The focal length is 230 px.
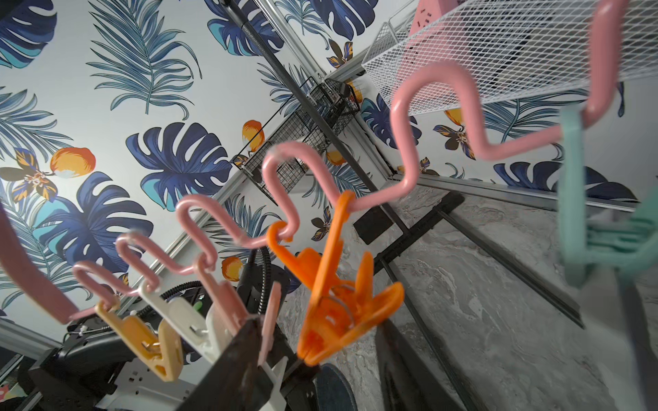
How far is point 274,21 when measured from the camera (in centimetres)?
66.0

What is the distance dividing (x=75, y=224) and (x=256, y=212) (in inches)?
17.70

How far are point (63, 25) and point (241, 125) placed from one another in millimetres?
410

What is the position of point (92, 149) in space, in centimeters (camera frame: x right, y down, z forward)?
(-56.2, -12.1, 57.1)

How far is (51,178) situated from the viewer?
1.810ft

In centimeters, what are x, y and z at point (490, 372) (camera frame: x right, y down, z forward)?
(26.0, 24.2, 34.7)

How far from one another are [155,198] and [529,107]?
2.827 feet

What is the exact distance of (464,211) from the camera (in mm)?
556

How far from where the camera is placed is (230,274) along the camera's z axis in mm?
769

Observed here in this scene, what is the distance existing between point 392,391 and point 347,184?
80.6 centimetres

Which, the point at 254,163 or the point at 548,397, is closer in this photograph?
the point at 548,397

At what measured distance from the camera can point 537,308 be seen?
357 mm

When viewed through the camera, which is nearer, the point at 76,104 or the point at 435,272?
the point at 435,272

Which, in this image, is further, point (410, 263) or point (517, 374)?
point (410, 263)

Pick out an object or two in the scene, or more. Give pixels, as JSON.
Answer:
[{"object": "pink hanger", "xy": [433, 73]}, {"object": "orange clip", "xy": [331, 284]}]

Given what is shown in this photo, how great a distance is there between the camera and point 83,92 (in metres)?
0.545

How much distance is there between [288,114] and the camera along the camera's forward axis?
0.733 meters

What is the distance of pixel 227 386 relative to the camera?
2.47 inches
